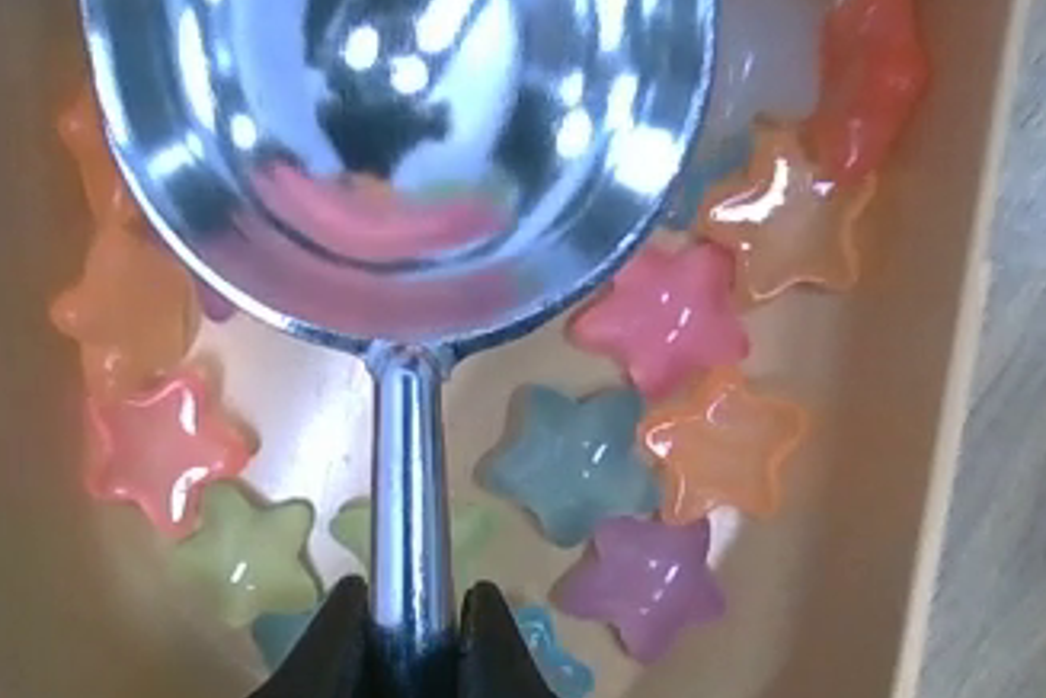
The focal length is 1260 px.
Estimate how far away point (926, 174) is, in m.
0.153
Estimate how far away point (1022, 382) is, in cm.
16.4
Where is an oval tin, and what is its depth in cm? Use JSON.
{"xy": [852, 485], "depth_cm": 16.6}
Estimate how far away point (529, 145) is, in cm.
12.5
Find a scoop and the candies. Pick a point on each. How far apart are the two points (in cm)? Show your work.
Scoop: pixel (391, 20), depth ~ 12.1 cm
Candies: pixel (660, 308), depth ~ 16.3 cm
Difference across the image ~ 4.0 cm
Depth difference = 16.3 - 12.1 = 4.2 cm
Straight-line distance = sqrt(difference across the image**2 + depth difference**2) = sqrt(4.0**2 + 4.2**2) = 5.8 cm
